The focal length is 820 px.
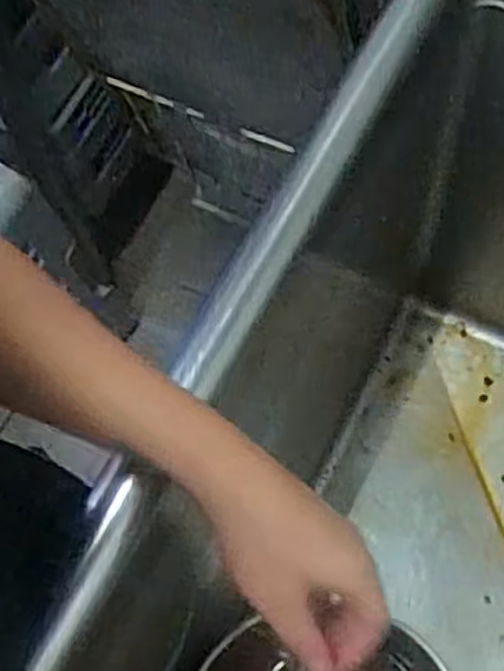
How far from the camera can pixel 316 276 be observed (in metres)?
1.134

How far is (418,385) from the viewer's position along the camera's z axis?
1101 millimetres

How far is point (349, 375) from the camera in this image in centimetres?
111.6

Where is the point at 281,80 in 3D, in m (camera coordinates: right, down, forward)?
(0.031, -0.234, 0.801)

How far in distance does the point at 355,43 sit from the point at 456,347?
0.537 meters

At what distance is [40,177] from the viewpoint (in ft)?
4.234

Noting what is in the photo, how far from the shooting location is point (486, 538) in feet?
3.352

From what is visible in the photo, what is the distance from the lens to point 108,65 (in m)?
0.945

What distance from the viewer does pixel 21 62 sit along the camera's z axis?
105.3 centimetres

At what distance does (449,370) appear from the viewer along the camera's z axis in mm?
1105

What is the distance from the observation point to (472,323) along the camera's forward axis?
1.129 meters

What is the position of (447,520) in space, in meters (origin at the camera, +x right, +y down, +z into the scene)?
(0.256, 0.242, 1.029)

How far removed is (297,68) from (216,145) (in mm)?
252

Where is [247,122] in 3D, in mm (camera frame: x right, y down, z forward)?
(-1, -221, 907)

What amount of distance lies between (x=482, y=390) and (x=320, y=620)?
754mm

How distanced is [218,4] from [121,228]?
62.3 centimetres
